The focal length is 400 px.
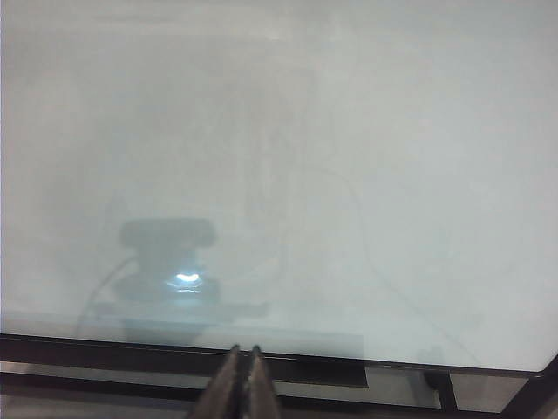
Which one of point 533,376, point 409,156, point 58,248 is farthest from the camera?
point 533,376

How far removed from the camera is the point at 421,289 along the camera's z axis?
1.373 feet

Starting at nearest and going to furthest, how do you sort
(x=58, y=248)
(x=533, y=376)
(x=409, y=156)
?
(x=409, y=156) → (x=58, y=248) → (x=533, y=376)

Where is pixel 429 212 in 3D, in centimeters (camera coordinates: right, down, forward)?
(12.8, 0.4, 34.9)

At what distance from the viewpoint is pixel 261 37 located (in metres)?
0.258

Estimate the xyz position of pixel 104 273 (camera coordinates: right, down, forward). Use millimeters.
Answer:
(-187, 68, 415)

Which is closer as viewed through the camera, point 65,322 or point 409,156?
point 409,156

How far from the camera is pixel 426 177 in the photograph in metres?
0.325

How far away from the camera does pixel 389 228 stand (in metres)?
0.363

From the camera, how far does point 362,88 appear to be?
278mm

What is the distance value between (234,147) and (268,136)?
0.029m

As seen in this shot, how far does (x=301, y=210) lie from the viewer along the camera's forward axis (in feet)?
1.156

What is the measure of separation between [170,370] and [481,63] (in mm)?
470

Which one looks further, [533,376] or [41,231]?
[533,376]

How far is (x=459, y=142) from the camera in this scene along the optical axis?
0.303 metres

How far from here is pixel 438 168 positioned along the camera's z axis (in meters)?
0.319

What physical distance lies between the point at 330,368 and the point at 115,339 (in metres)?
0.273

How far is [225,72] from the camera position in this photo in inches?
10.77

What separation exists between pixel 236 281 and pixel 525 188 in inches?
11.05

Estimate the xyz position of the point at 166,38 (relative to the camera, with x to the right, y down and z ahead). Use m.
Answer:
(-0.077, -0.111, 0.260)

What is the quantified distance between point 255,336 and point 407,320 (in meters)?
0.181

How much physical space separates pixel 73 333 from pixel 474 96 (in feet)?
1.634

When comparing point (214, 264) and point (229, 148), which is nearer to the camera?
point (229, 148)
